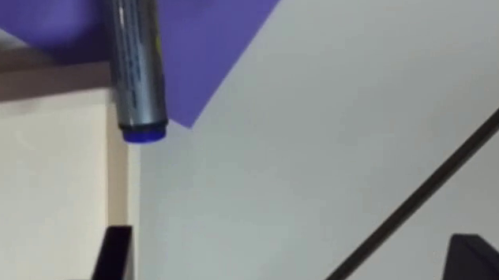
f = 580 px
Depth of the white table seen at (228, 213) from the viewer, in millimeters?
320 mm
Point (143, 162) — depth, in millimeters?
271 mm
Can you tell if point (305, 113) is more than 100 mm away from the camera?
yes
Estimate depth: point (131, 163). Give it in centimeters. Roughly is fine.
26 cm
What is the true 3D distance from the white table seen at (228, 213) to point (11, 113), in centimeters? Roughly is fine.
15 cm
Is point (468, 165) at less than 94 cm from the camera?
yes
